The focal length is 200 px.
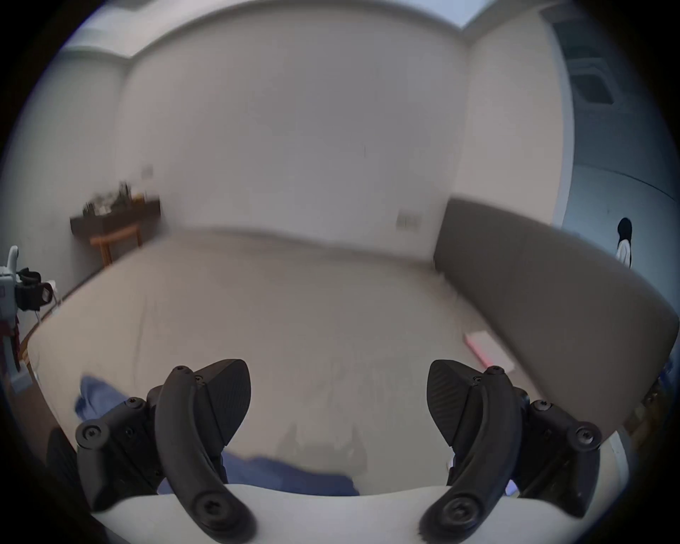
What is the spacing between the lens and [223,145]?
105.4 centimetres

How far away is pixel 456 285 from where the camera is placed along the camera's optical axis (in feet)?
3.47

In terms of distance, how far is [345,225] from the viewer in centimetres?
133.7

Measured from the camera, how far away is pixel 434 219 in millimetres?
1317

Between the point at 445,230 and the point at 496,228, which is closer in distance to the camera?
the point at 496,228

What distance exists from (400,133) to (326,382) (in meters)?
1.39

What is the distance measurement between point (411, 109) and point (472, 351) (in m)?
1.42

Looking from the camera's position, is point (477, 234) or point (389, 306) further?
point (477, 234)

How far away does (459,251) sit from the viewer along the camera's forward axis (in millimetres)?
1062

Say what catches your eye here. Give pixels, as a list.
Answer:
- grey headboard (551,293)

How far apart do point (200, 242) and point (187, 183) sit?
1.856 feet

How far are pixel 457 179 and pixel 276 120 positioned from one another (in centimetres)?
128.4

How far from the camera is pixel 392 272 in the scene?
3.651ft

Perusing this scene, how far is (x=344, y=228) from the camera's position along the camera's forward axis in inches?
53.03

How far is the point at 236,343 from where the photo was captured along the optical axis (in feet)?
1.65

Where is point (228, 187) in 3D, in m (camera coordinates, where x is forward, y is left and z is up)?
(1.191, 0.786, 0.598)

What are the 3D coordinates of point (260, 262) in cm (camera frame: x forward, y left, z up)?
(96.4, 40.3, 4.7)

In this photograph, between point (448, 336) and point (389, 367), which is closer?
point (389, 367)
